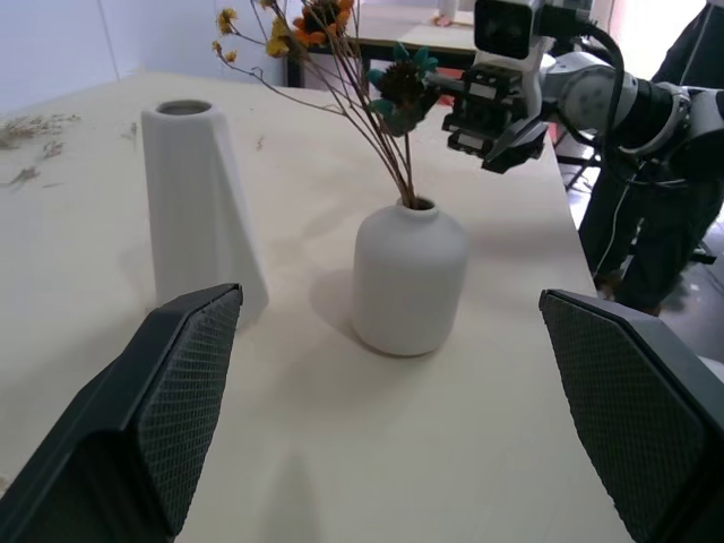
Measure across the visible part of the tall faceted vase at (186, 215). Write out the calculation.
Actual span: about 5.7 cm
Edge pixels: (150, 219), (245, 209)
Span in pixels = sqrt((245 - 150)^2 + (219 - 209)^2) = 96 px
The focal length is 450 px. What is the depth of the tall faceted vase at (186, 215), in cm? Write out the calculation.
Distance from the camera = focal length * actual span / span in pixels = 450 * 5.7 / 96 = 26.7 cm
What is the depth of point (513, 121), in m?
0.309
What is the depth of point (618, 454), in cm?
7.2
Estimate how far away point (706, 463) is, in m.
0.056
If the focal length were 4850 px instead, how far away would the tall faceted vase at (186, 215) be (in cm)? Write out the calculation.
Distance from the camera = focal length * actual span / span in pixels = 4850 * 5.7 / 96 = 288.0 cm
